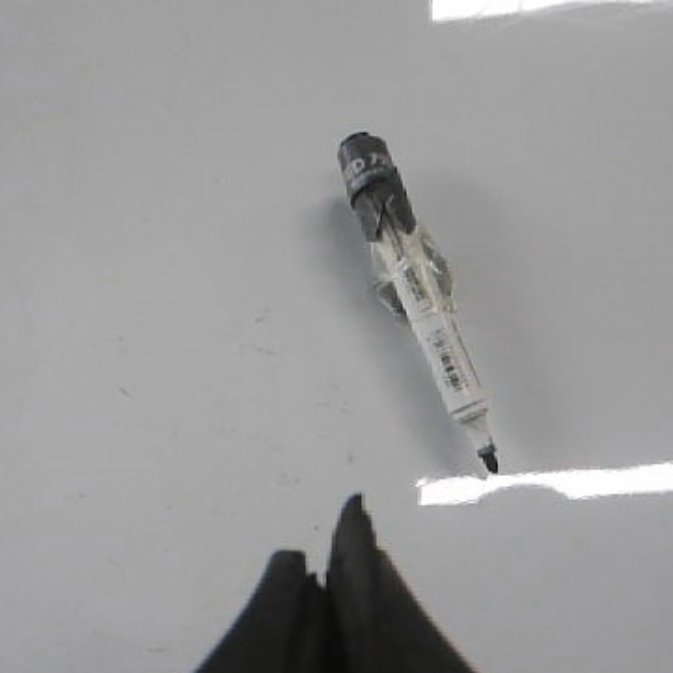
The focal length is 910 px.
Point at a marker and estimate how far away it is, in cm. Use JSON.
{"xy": [412, 274], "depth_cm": 33.7}
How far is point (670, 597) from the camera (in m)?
0.34
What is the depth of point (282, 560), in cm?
12.7
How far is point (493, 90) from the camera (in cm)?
37.1
